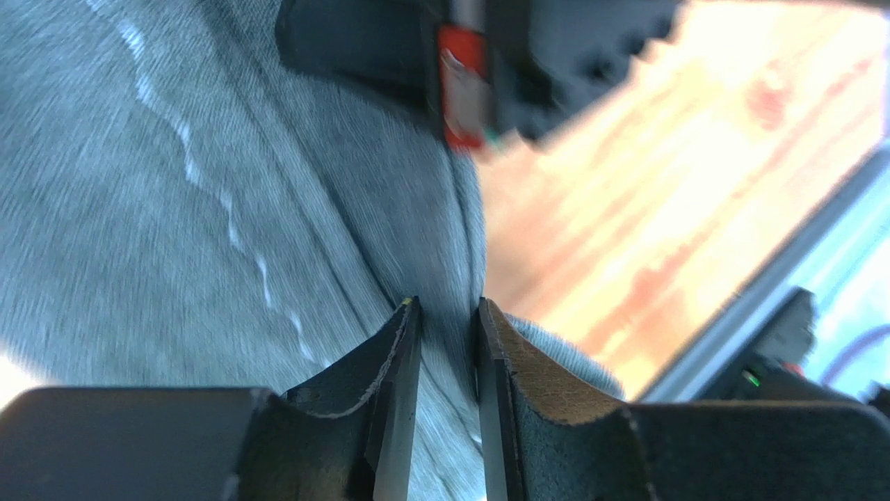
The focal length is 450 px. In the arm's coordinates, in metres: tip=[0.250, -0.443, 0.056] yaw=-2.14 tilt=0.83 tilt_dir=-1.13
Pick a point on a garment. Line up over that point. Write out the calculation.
Garment: pixel (233, 211)
Going straight down, the gripper lands at: (444, 309)
Gap right in the image ≈ -0.060 m
Gap up in the image ≈ 0.033 m
Image right, in the arm's axes = (cos(yaw), sin(yaw)) = (cos(-2.14), sin(-2.14)) = (-0.539, -0.842)
Image up, in the arm's axes = (-sin(yaw), cos(yaw)) = (0.842, -0.539)
Move = gap right × image right + gap up × image up = -0.060 × (-0.539, -0.842) + 0.033 × (0.842, -0.539) = (0.060, 0.033) m
New position = tip + move = (0.250, -0.443) + (0.060, 0.033) = (0.310, -0.410) m
Distance to move = √(0.060² + 0.033²) = 0.068 m
Lined up to begin with (within 0.02 m)? 0.068 ≥ 0.02, so no
